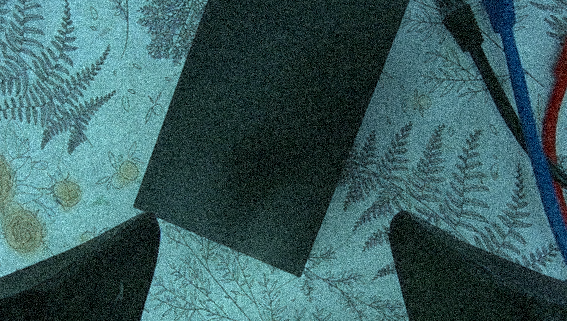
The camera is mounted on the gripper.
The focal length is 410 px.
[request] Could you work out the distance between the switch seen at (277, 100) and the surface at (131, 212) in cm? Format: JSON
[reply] {"result_cm": 11.7}
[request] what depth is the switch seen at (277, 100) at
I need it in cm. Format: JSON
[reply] {"result_cm": 21.3}
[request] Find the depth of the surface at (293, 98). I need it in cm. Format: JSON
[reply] {"result_cm": 21.2}
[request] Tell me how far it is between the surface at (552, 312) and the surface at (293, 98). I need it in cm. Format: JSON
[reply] {"result_cm": 16.4}
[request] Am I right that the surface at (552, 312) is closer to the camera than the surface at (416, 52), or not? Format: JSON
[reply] {"result": true}
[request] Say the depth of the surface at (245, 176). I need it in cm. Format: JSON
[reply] {"result_cm": 21.4}
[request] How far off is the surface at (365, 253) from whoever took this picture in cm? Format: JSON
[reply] {"result_cm": 23.4}
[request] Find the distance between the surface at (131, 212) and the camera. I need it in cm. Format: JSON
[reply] {"result_cm": 24.8}
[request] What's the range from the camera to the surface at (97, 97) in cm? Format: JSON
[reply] {"result_cm": 25.0}
